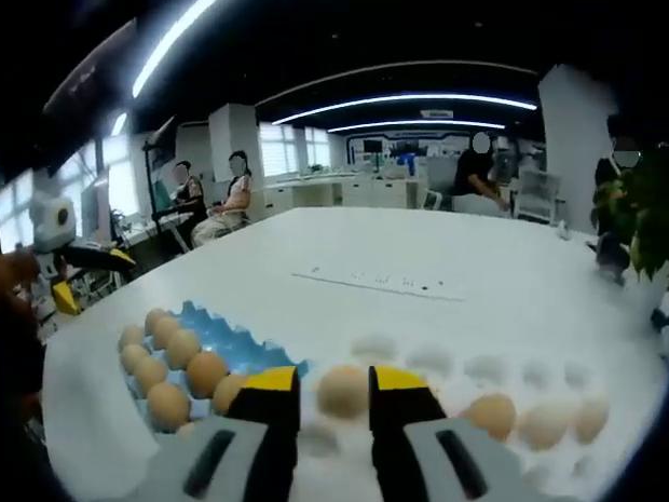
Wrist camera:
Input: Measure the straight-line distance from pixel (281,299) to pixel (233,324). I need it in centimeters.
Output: 8.4 cm
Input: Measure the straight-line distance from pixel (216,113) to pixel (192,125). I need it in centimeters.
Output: 58.3 cm
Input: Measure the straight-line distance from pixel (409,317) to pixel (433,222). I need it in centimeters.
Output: 47.1 cm
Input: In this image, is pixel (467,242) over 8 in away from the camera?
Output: yep
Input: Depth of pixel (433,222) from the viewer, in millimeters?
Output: 648 mm
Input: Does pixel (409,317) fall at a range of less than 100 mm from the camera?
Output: nope
